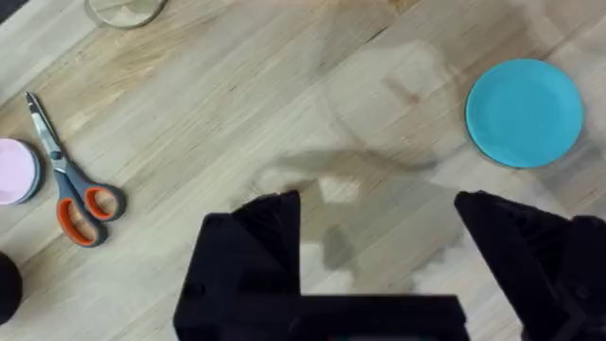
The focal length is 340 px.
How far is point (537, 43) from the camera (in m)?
0.370
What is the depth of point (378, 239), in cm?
37.7
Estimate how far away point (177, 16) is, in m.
0.418
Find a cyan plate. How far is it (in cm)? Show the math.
Pixel: (524, 112)
Edges: (465, 113), (583, 113)
Span in the image = 583 - 465 = 118 px
Real span ≈ 11.6 cm
Depth = focal length * real span / span in the image = 340 * 11.6 / 118 = 33.4 cm
